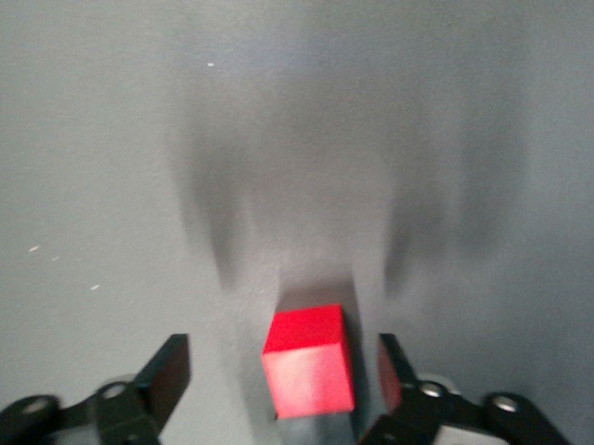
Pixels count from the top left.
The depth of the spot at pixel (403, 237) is 0.17 m.
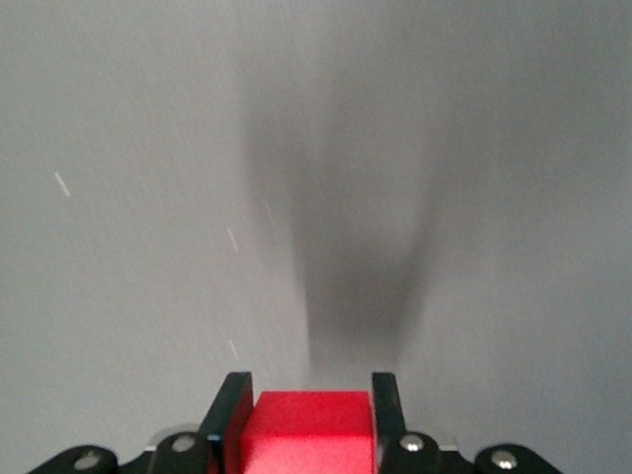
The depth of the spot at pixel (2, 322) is 0.22 m.
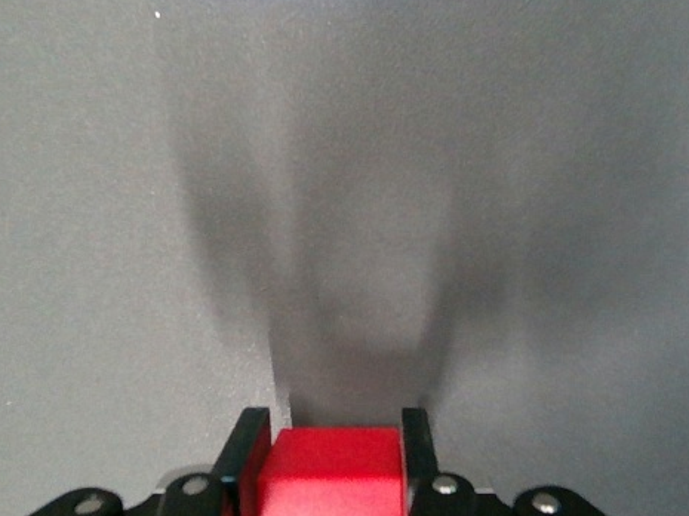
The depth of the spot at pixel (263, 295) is 0.17 m.
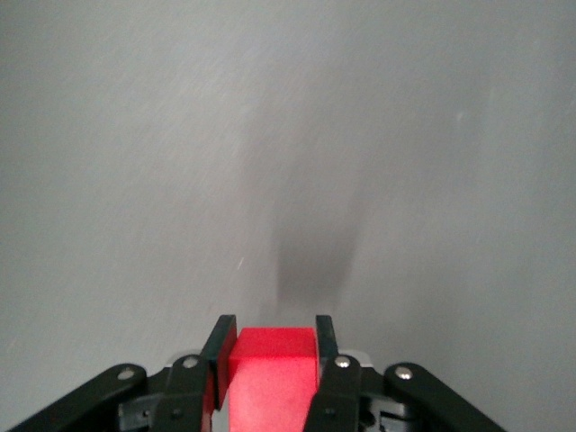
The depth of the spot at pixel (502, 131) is 0.22 m.
